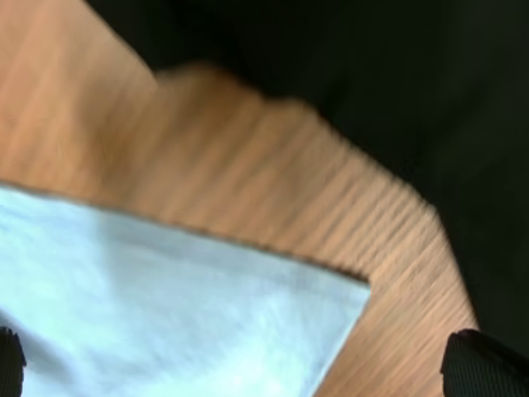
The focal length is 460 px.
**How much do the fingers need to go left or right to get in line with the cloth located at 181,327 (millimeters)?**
21 millimeters left.

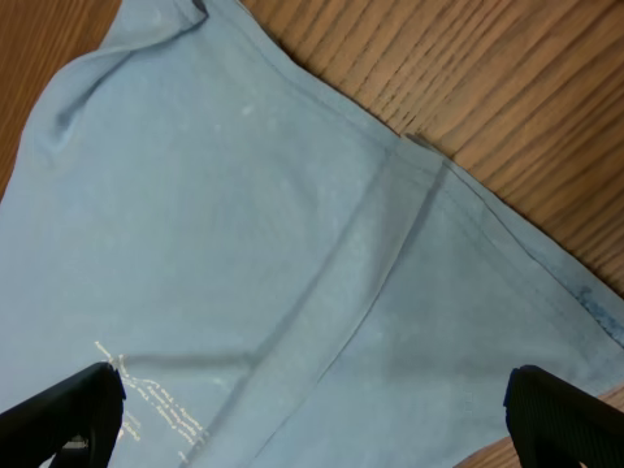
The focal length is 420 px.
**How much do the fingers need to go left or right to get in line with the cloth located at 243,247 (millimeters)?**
43 millimeters left.

